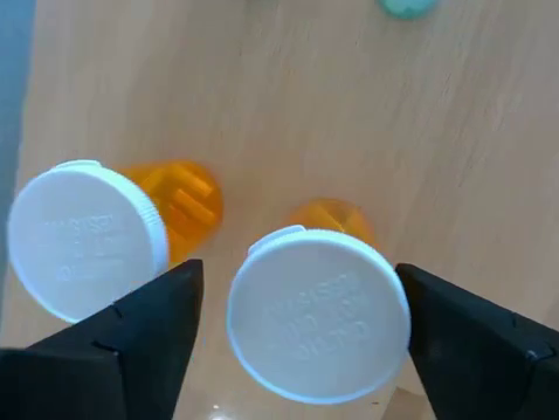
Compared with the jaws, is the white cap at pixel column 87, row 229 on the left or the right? Left
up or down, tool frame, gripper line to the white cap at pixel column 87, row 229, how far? Up: 1.7 cm
